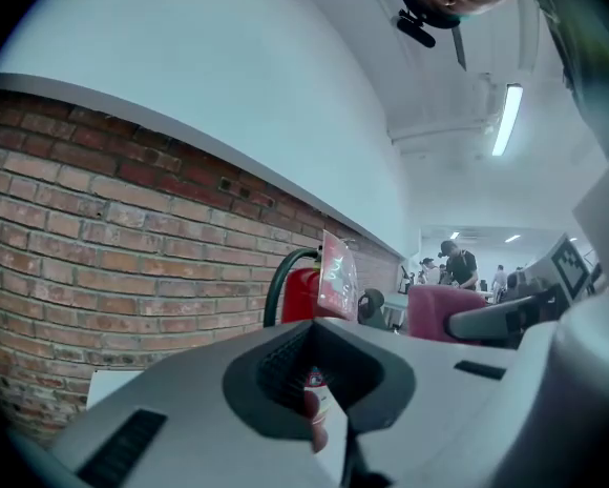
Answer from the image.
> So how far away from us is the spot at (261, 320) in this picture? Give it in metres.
0.63 metres
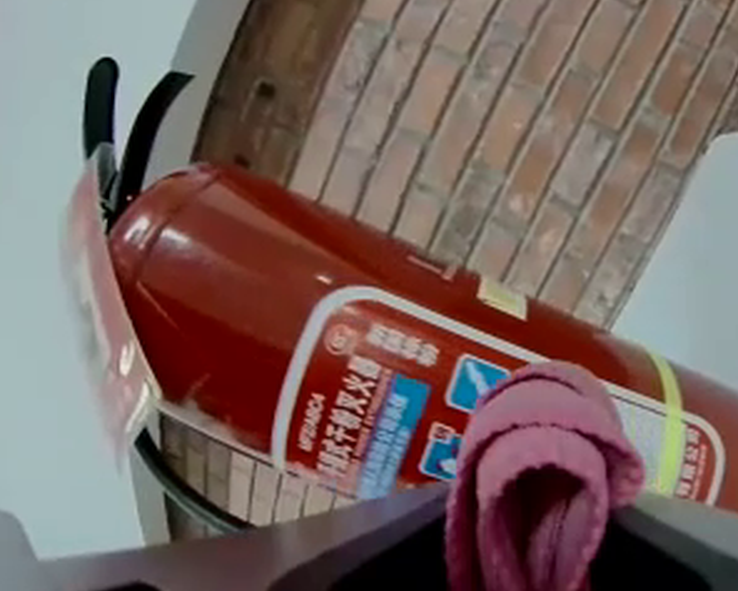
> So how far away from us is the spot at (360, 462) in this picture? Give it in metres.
0.14 metres
